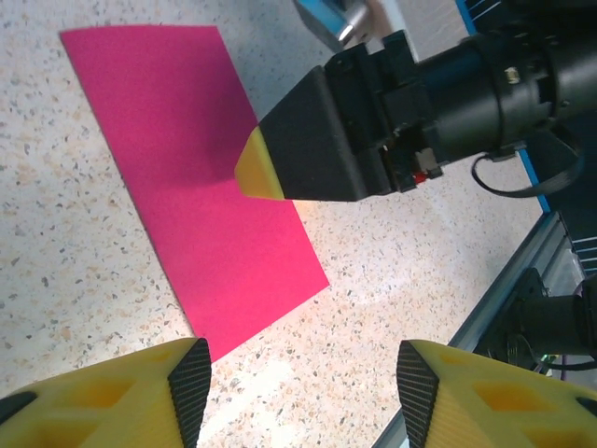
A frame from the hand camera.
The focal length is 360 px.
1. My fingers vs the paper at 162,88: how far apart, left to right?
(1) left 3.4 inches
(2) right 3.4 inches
1
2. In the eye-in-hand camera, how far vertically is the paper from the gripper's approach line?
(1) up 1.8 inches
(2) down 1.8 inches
1
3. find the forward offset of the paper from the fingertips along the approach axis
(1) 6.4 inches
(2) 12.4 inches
1
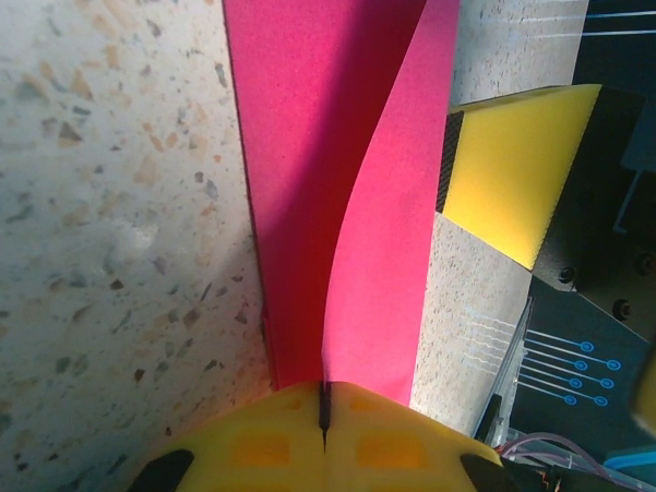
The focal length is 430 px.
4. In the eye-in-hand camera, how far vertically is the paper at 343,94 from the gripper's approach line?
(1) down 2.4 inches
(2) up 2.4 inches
2
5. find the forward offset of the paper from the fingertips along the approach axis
1.0 inches.
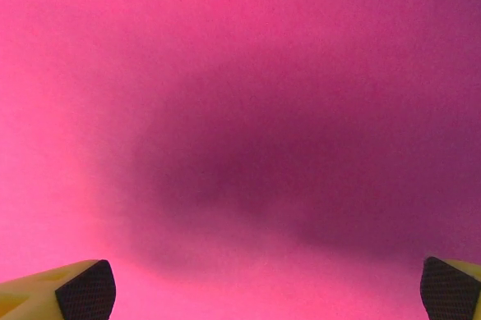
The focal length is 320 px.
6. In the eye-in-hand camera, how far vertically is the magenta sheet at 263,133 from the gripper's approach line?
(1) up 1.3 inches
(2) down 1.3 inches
1
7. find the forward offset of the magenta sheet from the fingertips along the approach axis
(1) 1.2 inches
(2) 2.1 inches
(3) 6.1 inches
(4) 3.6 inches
1
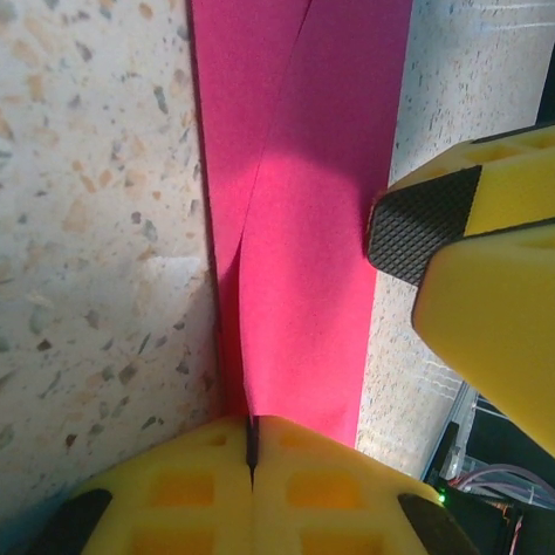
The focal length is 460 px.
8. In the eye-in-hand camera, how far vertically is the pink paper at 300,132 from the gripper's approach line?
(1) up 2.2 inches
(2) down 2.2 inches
1
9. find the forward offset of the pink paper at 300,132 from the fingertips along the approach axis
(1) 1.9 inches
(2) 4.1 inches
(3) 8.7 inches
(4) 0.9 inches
4
